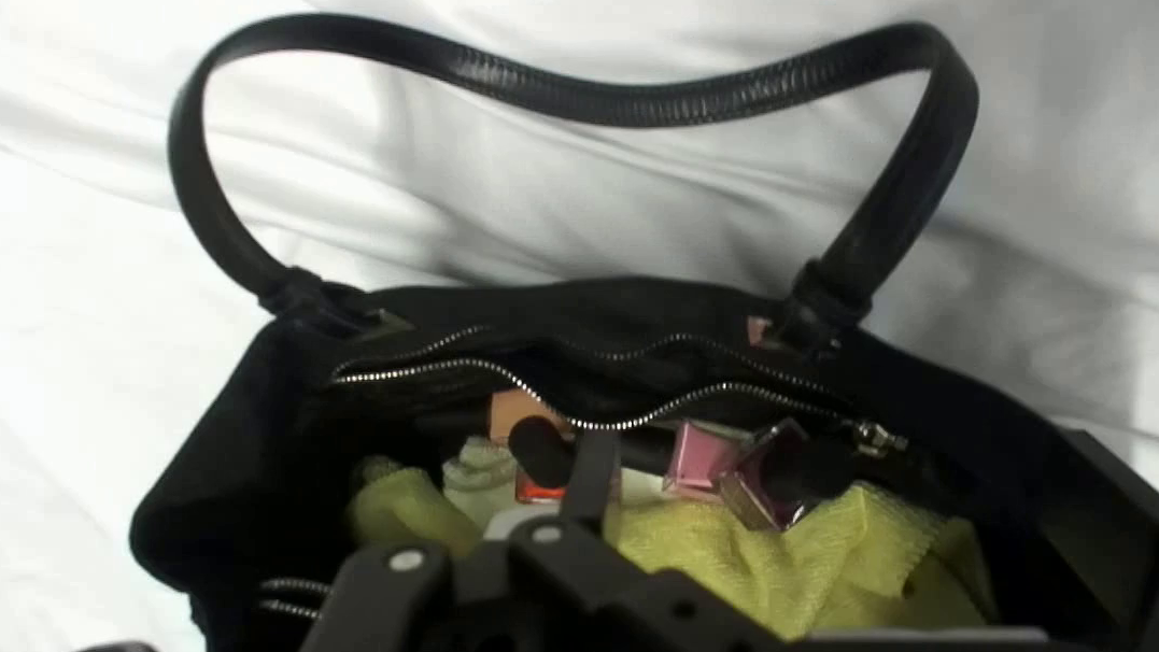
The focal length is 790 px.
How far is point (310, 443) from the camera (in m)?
0.287
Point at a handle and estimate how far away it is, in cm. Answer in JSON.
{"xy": [637, 99], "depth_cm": 27.5}
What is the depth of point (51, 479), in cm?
47.8
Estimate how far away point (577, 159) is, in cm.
29.4
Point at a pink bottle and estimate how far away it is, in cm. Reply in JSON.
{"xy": [702, 458], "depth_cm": 29.0}
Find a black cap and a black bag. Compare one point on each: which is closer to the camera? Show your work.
Black cap: pixel (541, 450), depth ~ 27.8 cm
Black bag: pixel (235, 470), depth ~ 24.9 cm
Depths: 24.9 < 27.8
Closer: black bag
